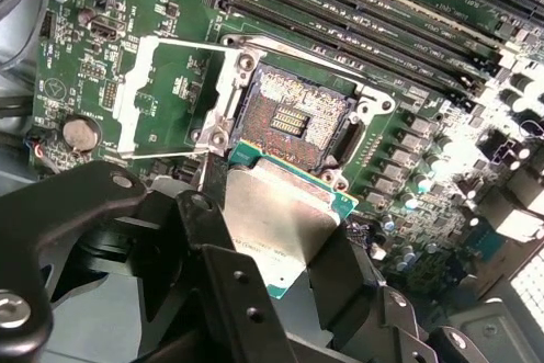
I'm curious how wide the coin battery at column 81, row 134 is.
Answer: 2.1 centimetres
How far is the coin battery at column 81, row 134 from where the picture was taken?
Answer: 25.5 centimetres
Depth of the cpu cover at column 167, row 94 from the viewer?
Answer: 24.6 centimetres
